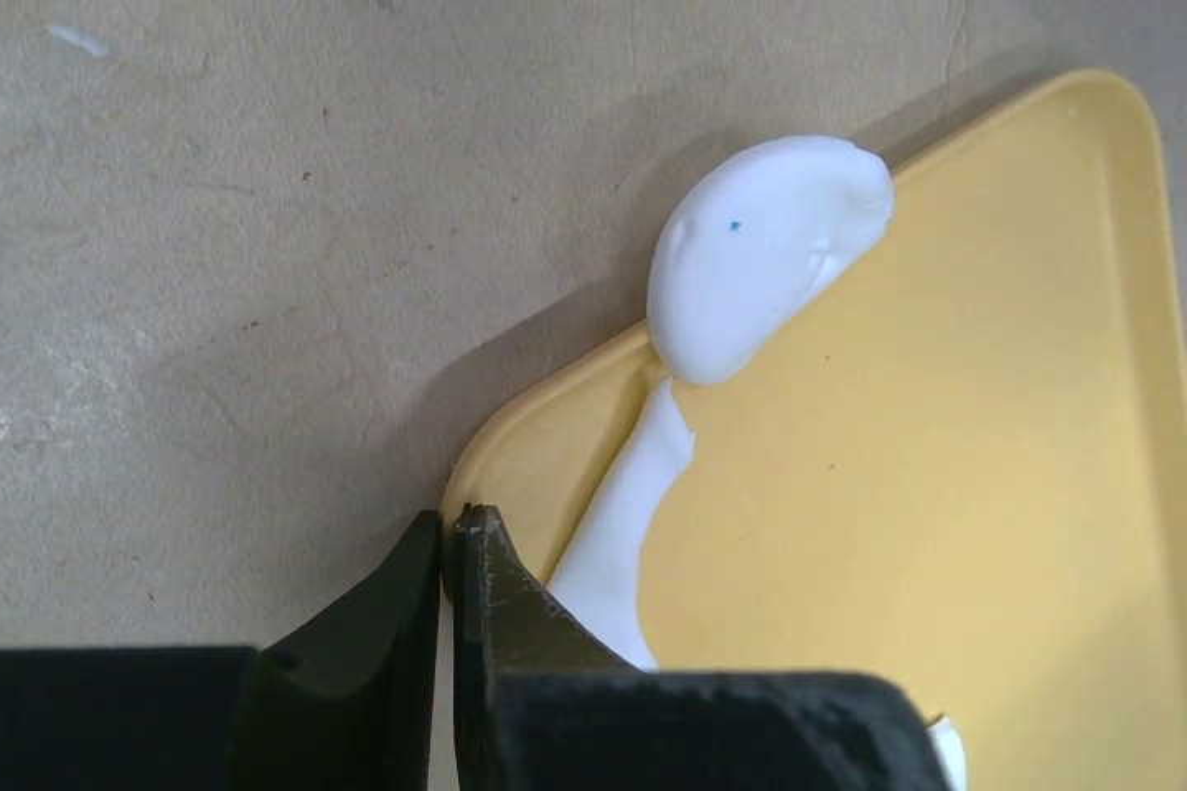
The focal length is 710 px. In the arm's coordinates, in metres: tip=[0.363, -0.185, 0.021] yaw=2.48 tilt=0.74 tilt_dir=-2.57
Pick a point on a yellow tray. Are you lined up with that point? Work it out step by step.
Yellow tray: at (922, 519)
Where the gripper would land if lowered vertically: (456, 511)
Error right in the picture ≈ 0.140 m
Error up in the picture ≈ -0.017 m
Picture right, in the arm's axes = (cos(yaw), sin(yaw)) = (cos(2.48), sin(2.48)) = (-0.789, 0.614)
Picture up, in the arm's axes = (-sin(yaw), cos(yaw)) = (-0.614, -0.789)
Move = error right × picture right + error up × picture up = 0.140 × (-0.789, 0.614) + (-0.017) × (-0.614, -0.789) = (-0.100, 0.099) m
New position = tip + move = (0.363, -0.185) + (-0.100, 0.099) = (0.263, -0.086) m
Length of the move = √((-0.100)² + 0.099²) = 0.141 m
Lined up (within 0.02 m)? 0.141 ≥ 0.02, so no
